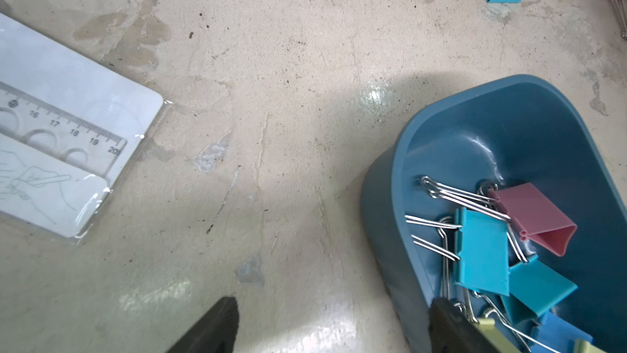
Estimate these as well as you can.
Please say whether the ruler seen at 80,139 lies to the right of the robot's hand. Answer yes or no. No
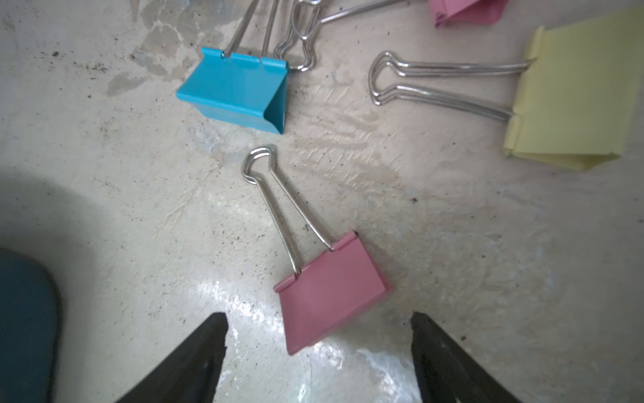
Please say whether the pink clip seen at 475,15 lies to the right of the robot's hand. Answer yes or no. Yes
